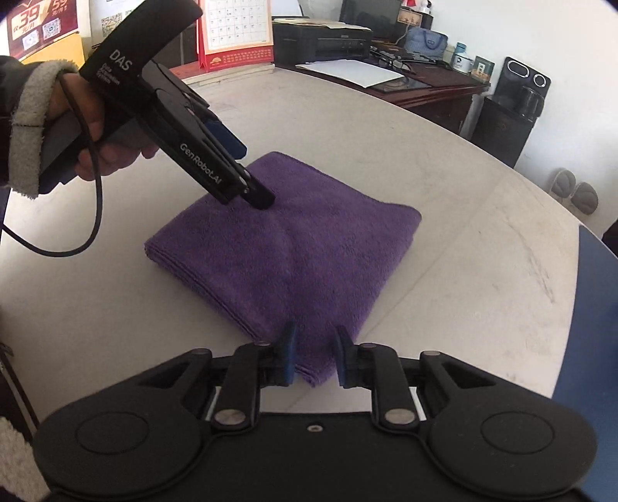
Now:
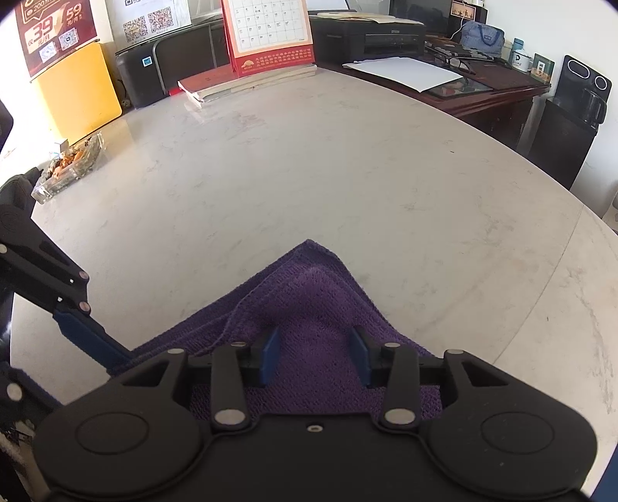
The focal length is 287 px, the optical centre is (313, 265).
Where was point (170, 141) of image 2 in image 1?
hidden
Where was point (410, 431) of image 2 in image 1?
on the gripper
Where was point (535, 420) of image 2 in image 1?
on the gripper
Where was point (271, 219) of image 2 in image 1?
hidden
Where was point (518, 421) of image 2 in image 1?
on the gripper
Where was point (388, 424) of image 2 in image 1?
on the gripper
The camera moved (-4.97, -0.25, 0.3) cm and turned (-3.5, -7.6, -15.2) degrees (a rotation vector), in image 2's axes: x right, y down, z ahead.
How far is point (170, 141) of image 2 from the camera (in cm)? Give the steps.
Match in image 1: hidden, so can't triangulate
Depth ≈ 37.7 cm
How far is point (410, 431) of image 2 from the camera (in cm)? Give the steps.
Match in image 1: it moves with the camera, so can't triangulate
Depth ≈ 5.1 cm
